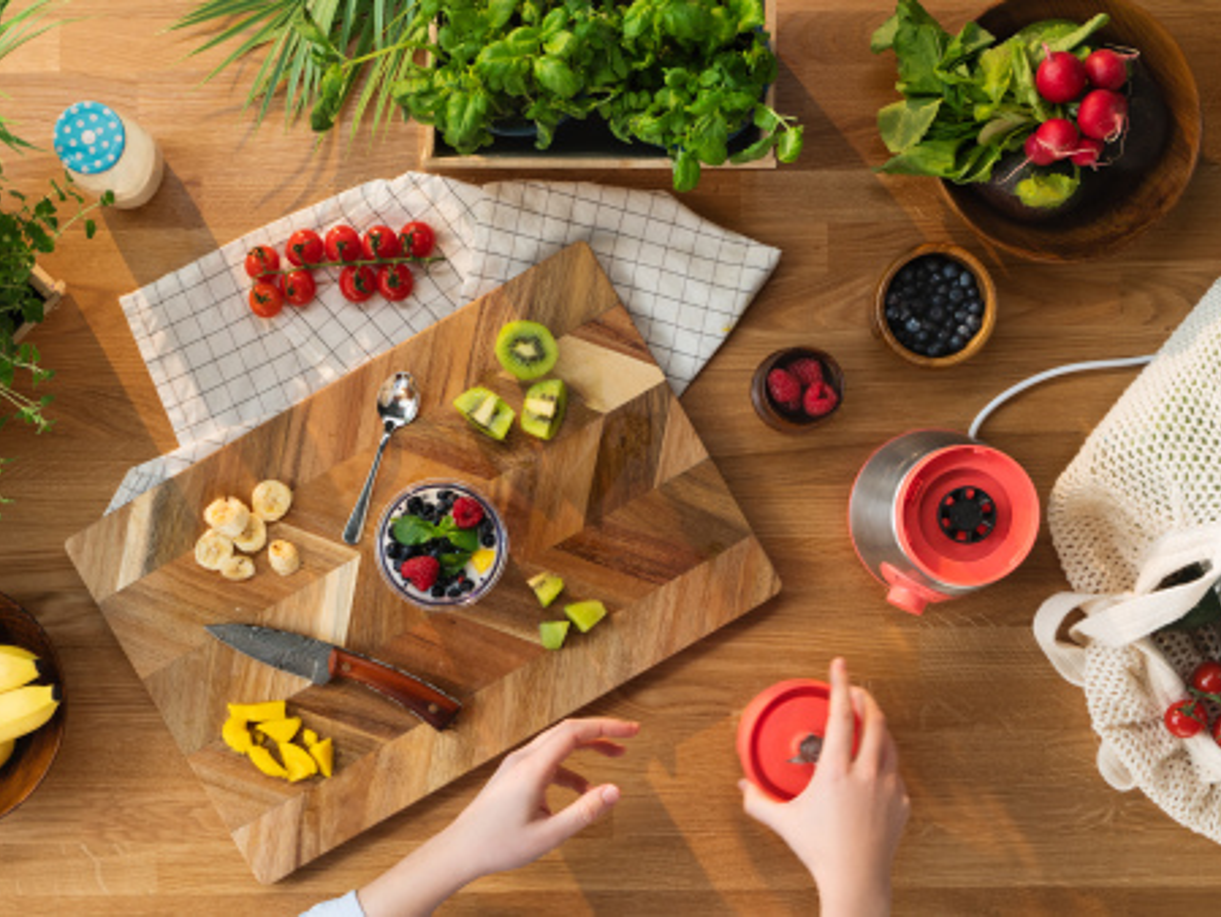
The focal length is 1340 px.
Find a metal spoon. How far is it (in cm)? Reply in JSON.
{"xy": [394, 419], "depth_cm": 105.4}
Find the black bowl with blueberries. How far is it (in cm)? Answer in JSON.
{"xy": [934, 305], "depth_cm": 103.8}
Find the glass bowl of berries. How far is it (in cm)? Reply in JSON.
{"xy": [440, 543], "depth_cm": 101.4}
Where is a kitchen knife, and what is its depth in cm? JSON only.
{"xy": [337, 668], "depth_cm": 103.2}
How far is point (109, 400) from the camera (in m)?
1.080
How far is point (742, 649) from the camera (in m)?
1.078
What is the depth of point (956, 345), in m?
1.036
